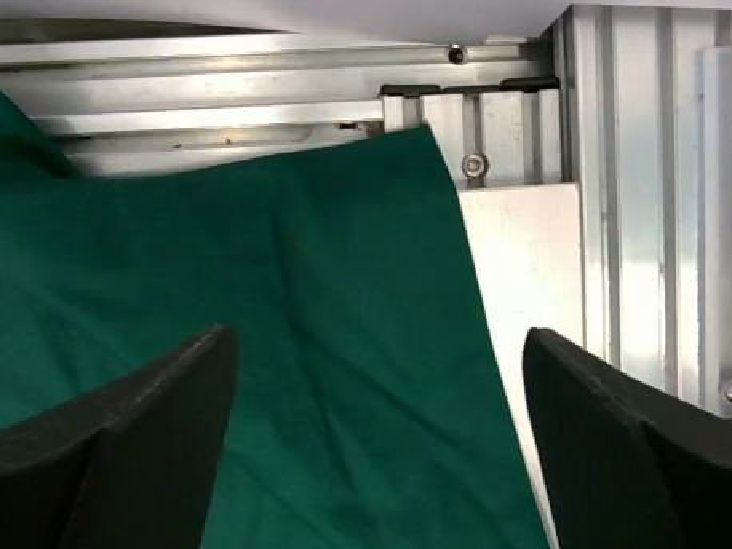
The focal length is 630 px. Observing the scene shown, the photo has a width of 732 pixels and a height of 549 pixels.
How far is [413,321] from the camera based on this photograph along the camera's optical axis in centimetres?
30.1

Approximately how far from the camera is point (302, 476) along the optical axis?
30.3 cm

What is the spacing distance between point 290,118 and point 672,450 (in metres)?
0.26

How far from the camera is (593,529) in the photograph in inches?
3.94

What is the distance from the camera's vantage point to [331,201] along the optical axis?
295 mm

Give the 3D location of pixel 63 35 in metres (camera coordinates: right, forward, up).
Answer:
(-0.143, 0.295, 0.113)

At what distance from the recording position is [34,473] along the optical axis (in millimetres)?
68

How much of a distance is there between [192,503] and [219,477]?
0.19m

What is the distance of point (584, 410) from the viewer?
0.337 feet

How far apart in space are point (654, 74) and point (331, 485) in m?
0.25

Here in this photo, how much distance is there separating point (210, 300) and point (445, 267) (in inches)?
4.36

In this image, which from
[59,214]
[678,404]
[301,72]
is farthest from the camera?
[301,72]

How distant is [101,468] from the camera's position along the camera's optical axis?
8.3 cm

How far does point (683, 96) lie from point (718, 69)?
0.02 metres

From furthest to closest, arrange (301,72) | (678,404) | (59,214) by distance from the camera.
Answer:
(301,72) → (59,214) → (678,404)

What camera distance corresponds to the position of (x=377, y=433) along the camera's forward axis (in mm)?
305

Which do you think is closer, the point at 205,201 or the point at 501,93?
the point at 205,201

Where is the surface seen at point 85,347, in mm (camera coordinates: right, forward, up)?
(-129, 293, -33)

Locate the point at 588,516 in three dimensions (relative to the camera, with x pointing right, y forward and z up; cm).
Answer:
(3.6, 10.2, -3.9)

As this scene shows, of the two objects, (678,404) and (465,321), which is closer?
(678,404)

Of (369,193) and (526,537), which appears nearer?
(369,193)

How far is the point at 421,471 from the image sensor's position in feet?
1.01

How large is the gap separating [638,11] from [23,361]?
0.33 meters
